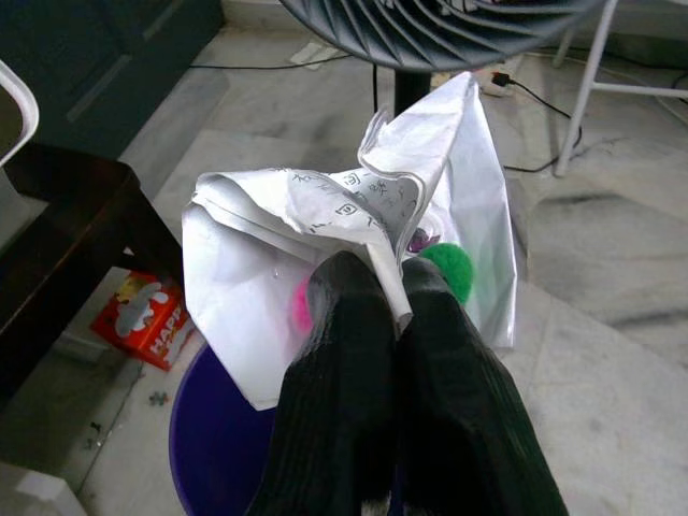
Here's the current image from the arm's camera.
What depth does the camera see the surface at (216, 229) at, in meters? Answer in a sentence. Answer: Looking through the camera, the surface at (216, 229) is about 0.114 m away.
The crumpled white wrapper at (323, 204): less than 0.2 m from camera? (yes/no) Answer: Yes.
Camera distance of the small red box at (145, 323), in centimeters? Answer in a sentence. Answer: Seen from the camera, the small red box at (145, 323) lies at a depth of 72.4 cm.
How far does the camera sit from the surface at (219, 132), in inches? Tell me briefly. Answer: The surface at (219, 132) sits 42.2 in from the camera.
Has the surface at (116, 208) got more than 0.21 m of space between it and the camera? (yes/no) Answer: Yes.
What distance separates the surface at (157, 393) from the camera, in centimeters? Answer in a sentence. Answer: From where the picture was taken, the surface at (157, 393) is about 77.6 cm away.
